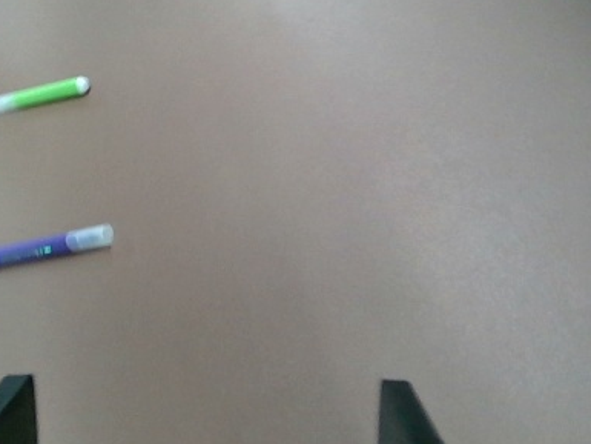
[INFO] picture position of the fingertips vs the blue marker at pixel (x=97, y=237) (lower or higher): Lower
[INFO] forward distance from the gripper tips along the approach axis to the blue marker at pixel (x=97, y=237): 290 mm
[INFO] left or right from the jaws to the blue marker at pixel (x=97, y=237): Left
